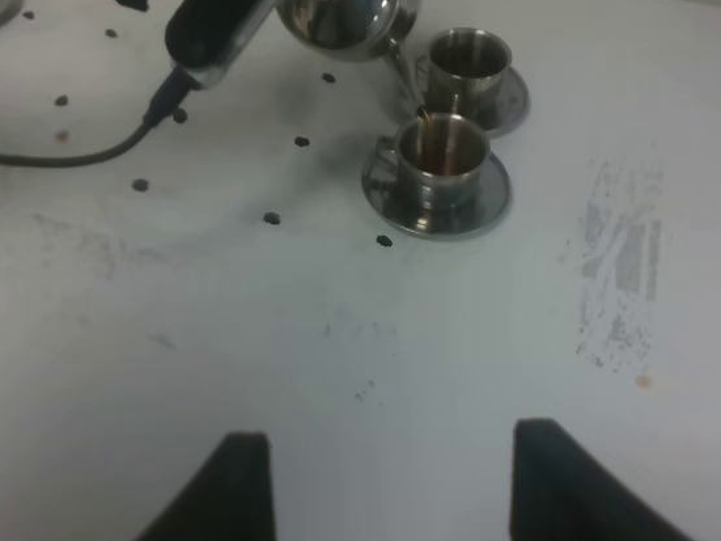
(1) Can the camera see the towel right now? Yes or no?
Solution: No.
(2) How far apart are pixel <114, 506> and pixel <683, 309> in real space, point to point?
Solution: 328 mm.
(3) Depth to the thin brown stream, please.
Solution: 500 mm.
